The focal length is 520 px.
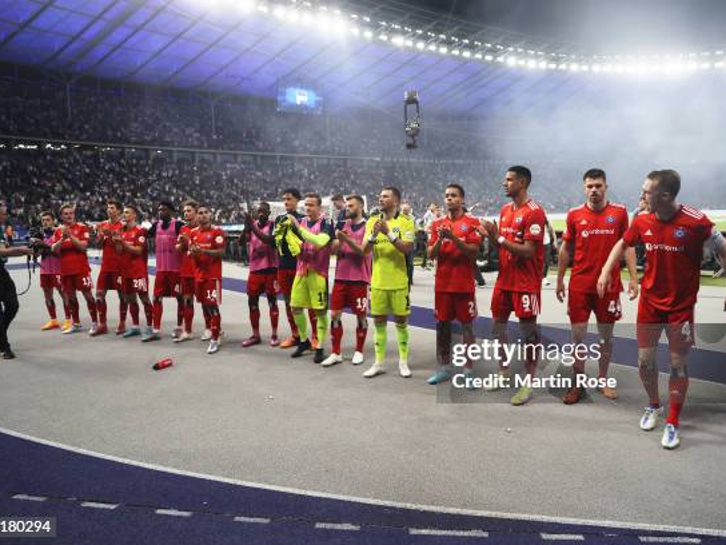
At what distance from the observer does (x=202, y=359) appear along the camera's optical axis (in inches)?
256

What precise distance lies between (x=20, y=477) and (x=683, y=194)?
4563 cm

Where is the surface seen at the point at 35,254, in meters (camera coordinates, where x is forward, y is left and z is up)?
(7.17, 4.52, 0.25)

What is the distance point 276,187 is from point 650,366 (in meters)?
37.1

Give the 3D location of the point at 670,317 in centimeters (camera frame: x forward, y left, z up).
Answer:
(386, -228, -33)

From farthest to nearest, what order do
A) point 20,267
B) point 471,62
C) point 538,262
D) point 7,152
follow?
1. point 471,62
2. point 7,152
3. point 20,267
4. point 538,262

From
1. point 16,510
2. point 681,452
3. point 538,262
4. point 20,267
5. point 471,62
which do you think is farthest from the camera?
point 471,62

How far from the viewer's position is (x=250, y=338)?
24.2 ft

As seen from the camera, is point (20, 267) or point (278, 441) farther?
point (20, 267)

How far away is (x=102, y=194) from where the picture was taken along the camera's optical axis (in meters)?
31.1

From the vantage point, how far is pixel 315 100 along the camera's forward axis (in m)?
41.3

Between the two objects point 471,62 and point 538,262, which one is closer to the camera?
point 538,262

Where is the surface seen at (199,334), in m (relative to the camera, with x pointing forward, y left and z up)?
(7.98, 2.51, -0.95)

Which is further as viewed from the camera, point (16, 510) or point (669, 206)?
point (669, 206)

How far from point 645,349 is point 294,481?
2765 mm

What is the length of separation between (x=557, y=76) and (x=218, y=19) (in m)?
28.3

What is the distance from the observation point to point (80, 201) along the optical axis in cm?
2953

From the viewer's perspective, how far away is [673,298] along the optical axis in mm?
3842

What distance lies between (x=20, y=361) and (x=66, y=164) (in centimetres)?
3005

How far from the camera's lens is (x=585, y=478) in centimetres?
335

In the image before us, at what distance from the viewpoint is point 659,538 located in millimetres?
2721

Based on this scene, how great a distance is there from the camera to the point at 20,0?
2429cm

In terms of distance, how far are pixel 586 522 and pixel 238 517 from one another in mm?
1957
